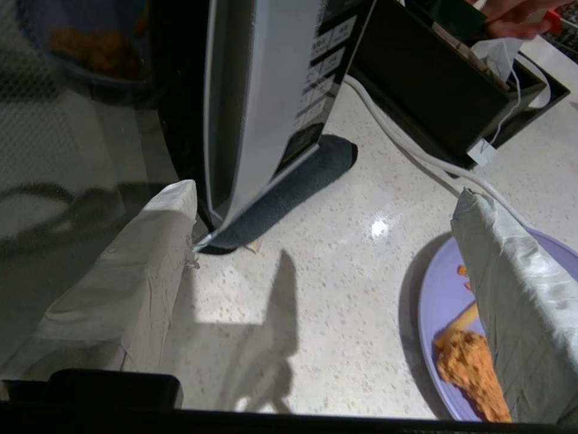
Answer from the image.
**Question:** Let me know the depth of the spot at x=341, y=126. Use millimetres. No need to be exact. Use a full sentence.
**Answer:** Relative to the camera, the spot at x=341, y=126 sits at a depth of 371 mm.

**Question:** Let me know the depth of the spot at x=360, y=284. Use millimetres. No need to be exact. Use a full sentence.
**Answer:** Relative to the camera, the spot at x=360, y=284 sits at a depth of 286 mm.

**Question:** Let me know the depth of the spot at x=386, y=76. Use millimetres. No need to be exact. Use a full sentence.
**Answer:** Relative to the camera, the spot at x=386, y=76 sits at a depth of 409 mm.

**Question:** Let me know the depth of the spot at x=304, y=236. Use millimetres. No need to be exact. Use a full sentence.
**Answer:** Relative to the camera, the spot at x=304, y=236 sits at a depth of 295 mm.

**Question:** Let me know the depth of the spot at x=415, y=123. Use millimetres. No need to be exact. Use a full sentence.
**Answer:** Relative to the camera, the spot at x=415, y=123 sits at a depth of 397 mm.

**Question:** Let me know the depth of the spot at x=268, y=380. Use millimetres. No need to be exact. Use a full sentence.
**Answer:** Relative to the camera, the spot at x=268, y=380 sits at a depth of 239 mm.

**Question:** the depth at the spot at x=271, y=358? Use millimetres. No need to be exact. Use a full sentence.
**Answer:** The distance from the camera to the spot at x=271, y=358 comes out to 245 mm.

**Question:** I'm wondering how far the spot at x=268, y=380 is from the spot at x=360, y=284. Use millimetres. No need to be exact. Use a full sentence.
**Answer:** The real-world distance between the spot at x=360, y=284 and the spot at x=268, y=380 is approximately 95 mm.

